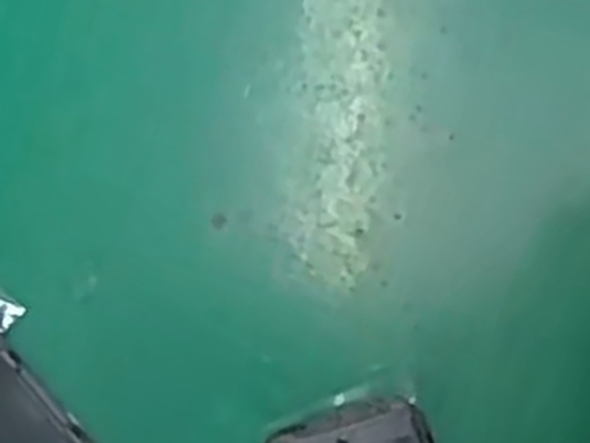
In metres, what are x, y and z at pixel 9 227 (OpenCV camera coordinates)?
(-0.058, 0.001, 0.208)

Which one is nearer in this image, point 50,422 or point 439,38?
point 50,422

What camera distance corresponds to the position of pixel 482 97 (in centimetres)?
21.7

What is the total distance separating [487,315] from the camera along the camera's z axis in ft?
0.679

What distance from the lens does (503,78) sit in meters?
0.218

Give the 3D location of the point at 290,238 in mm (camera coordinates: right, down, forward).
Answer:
(-1, 3, 210)

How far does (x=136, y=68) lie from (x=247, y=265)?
49 millimetres

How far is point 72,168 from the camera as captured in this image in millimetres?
213

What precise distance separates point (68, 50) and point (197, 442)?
8.6 cm

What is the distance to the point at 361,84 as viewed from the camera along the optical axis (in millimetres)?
218

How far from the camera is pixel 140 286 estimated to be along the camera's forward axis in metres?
0.207

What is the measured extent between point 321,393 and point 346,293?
0.067 feet

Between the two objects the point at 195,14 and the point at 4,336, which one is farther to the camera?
the point at 195,14

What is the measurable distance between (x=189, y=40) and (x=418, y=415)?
9.1 centimetres

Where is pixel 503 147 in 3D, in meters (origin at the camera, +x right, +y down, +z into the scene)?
(0.042, -0.015, 0.215)

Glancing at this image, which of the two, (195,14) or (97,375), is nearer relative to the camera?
(97,375)

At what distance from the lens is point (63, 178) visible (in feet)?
0.696

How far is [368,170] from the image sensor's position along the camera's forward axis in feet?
0.702

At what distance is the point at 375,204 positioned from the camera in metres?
0.212

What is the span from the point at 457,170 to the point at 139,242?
0.066 m
